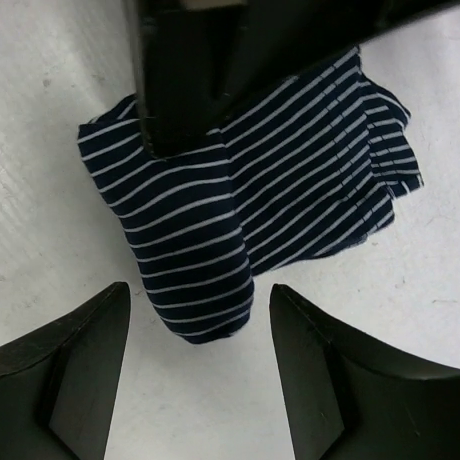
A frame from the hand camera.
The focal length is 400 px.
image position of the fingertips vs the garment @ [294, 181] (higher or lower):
Lower.
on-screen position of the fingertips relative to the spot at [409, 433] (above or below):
Above.
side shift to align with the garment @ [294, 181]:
Right: 43 millimetres.
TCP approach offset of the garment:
43 millimetres.
